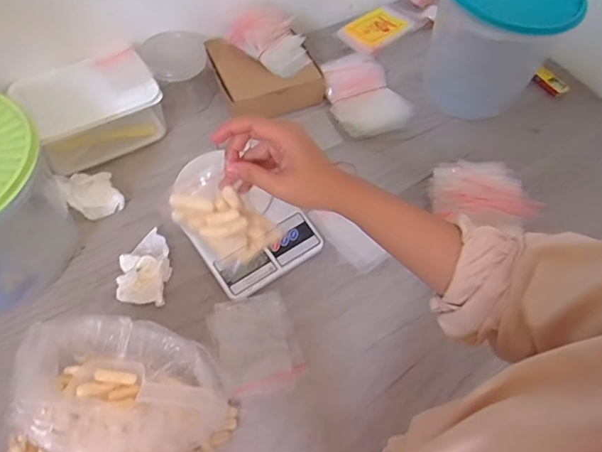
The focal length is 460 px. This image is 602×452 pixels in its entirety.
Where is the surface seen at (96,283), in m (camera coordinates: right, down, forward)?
(-0.267, 0.075, 0.602)

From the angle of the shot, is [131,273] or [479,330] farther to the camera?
[131,273]

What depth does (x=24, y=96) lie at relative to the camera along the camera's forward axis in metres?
0.63

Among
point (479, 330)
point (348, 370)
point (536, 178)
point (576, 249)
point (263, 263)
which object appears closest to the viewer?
point (576, 249)

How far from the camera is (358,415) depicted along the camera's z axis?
20.87 inches

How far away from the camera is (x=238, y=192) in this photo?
0.42 meters

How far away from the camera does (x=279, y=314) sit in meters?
0.58

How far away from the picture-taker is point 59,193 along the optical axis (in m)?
0.63

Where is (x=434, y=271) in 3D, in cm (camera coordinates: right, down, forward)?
(12.1, 4.2, 42.0)

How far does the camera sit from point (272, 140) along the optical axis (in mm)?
381

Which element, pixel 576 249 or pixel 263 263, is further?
pixel 263 263

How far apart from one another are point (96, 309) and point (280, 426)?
271 millimetres

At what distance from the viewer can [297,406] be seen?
1.750 feet

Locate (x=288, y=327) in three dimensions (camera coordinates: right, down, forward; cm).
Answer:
(-1.6, 12.7, 57.9)

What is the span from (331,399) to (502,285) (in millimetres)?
249

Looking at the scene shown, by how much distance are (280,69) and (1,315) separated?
52.0cm

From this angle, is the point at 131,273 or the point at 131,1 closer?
the point at 131,273

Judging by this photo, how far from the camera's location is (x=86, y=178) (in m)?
0.66

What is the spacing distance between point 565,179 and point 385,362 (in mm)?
485

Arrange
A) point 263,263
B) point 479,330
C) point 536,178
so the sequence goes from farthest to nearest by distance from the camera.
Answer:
point 536,178 > point 263,263 > point 479,330

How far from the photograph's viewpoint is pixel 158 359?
470 millimetres

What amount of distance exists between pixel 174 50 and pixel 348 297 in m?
0.47

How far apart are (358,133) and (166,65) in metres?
0.32
